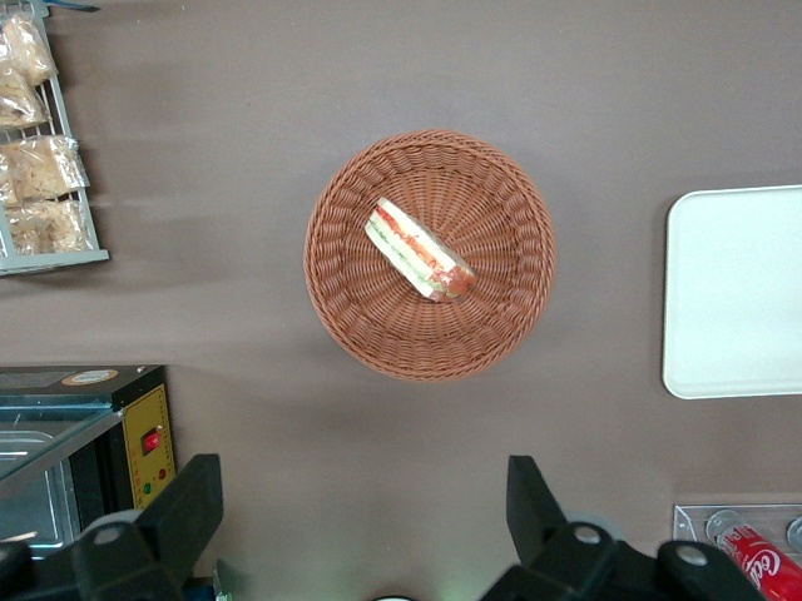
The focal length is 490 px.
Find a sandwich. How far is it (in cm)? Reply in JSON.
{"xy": [420, 249], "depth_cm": 51.7}
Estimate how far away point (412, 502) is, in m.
0.682
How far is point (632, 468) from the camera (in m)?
0.659
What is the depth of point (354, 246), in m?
0.612
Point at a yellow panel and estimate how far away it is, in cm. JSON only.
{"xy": [138, 440], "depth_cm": 59.1}
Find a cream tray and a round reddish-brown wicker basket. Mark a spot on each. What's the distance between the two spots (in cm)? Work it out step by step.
Cream tray: pixel (739, 294), depth: about 61.0 cm
Round reddish-brown wicker basket: pixel (351, 313), depth: about 61.4 cm
Gap across the image: about 49.1 cm
Depth gap = 61.4 - 61.0 = 0.4 cm
Straight-line distance = sqrt(gap across the image^2 + depth gap^2) = sqrt(49.1^2 + 0.4^2) = 49.1 cm
